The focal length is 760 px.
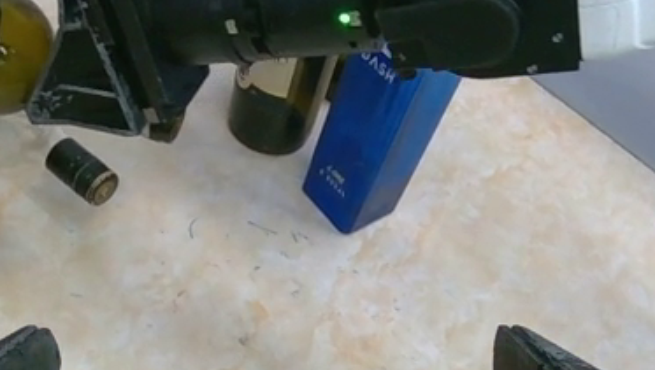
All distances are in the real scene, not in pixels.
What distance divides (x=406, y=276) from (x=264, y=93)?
0.180 metres

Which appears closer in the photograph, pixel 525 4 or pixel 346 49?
pixel 525 4

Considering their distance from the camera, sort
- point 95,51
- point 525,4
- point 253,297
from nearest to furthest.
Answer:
point 525,4 < point 95,51 < point 253,297

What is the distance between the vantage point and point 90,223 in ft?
1.805

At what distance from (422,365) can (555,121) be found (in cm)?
34.0

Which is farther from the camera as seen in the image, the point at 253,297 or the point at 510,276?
the point at 510,276

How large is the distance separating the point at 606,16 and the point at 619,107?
555 mm

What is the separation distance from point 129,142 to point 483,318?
314 mm

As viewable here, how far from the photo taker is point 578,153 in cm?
75.1

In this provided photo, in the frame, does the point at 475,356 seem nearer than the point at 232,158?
Yes

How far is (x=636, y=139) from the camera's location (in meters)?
0.818

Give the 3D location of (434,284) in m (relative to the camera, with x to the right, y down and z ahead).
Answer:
(0.082, 0.079, 0.597)

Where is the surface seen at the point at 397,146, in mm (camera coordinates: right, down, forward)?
(48, -26, 539)

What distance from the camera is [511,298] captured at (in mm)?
607

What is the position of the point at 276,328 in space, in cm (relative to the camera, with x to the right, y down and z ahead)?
(-3.7, 10.2, 53.2)

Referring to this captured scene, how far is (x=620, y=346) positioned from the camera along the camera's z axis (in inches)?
23.73

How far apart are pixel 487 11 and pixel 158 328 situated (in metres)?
0.318

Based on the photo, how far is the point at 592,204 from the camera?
0.708m

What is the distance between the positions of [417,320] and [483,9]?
12.47 inches

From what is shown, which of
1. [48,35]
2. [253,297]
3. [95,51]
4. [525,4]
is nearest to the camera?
[525,4]

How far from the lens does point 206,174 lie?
0.611 metres

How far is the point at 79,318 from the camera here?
497mm

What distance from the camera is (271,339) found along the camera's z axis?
525 mm
